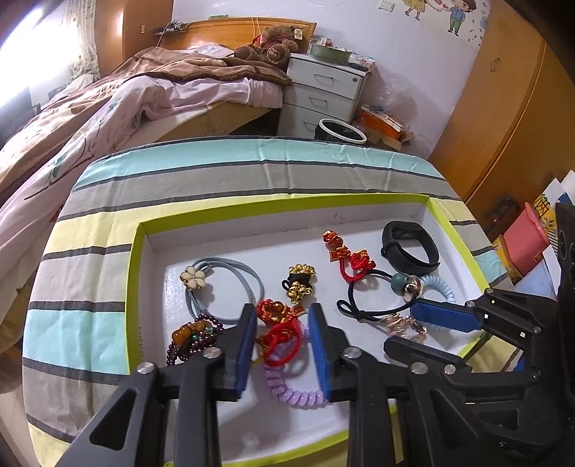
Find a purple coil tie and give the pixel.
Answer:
(287, 391)

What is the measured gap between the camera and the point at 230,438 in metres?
0.08

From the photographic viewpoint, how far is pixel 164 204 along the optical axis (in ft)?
0.61

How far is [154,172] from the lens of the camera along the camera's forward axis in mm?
210

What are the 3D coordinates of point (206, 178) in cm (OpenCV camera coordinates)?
(-8.3, -5.8, 21.4)

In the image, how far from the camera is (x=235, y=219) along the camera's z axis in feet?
0.52

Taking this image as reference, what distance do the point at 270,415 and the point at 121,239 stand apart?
0.17 metres

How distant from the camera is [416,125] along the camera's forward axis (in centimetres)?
124.6

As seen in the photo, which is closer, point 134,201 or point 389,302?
point 389,302

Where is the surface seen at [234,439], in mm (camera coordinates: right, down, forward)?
(-29, 112, 81)

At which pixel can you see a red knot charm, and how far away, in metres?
(280, 325), 0.117 metres

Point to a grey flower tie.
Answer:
(214, 285)

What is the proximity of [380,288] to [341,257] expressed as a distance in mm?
41

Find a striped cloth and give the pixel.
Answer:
(86, 289)

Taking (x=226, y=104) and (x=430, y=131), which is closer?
(x=226, y=104)

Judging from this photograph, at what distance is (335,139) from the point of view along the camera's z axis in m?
0.93

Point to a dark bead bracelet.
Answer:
(192,336)

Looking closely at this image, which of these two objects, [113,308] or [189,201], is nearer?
[113,308]

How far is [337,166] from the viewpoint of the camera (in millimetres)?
268

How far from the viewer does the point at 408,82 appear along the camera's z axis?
106.2 cm

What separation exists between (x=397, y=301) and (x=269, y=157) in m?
0.20

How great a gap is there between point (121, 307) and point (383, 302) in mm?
194

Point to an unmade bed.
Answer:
(116, 106)
